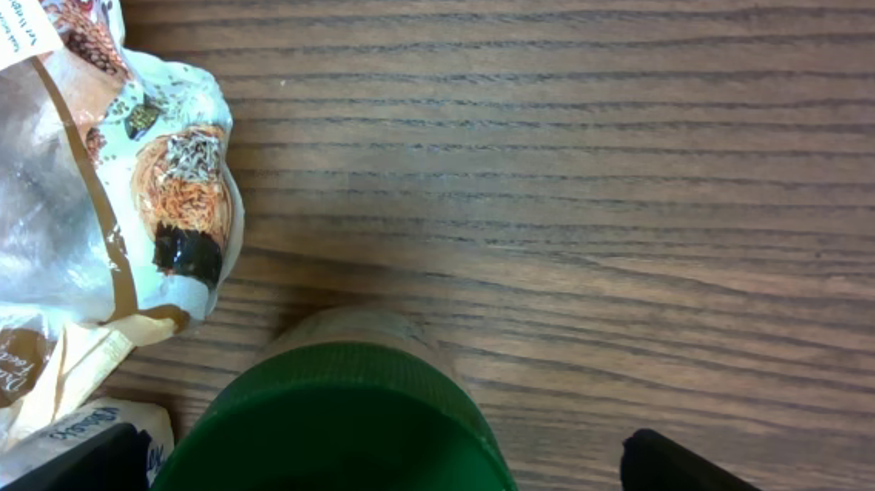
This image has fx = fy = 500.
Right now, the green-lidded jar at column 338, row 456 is 1.9cm from the gripper tips.
